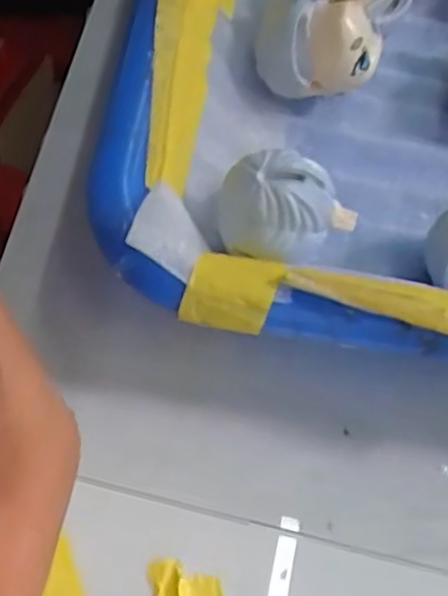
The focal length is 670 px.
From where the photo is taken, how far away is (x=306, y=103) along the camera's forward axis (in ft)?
0.561

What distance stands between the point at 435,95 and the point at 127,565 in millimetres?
137

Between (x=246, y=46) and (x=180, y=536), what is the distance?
0.375 feet

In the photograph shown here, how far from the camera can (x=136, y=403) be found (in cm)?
14.2

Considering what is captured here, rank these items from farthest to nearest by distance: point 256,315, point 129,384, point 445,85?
point 445,85 → point 129,384 → point 256,315

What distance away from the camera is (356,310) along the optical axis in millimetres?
123

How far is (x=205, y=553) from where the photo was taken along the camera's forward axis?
131 mm

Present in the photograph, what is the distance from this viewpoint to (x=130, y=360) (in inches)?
5.40

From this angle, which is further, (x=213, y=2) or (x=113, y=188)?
(x=213, y=2)

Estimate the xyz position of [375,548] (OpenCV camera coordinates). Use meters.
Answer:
(0.030, 0.051, 0.136)

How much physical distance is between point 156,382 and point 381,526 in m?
0.055

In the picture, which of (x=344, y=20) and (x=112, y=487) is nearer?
(x=112, y=487)

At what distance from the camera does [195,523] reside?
0.434 ft

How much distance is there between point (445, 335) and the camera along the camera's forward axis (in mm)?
122

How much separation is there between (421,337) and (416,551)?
4.6cm

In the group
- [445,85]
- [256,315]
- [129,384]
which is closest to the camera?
[256,315]

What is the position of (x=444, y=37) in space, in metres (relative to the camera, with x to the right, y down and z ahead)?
(0.057, -0.068, 0.192)

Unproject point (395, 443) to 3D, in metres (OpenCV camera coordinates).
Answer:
(0.036, 0.032, 0.147)

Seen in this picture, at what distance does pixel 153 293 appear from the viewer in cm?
12.2

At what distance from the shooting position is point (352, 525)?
0.137 m

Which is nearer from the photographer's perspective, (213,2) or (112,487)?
(112,487)

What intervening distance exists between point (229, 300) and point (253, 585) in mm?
57
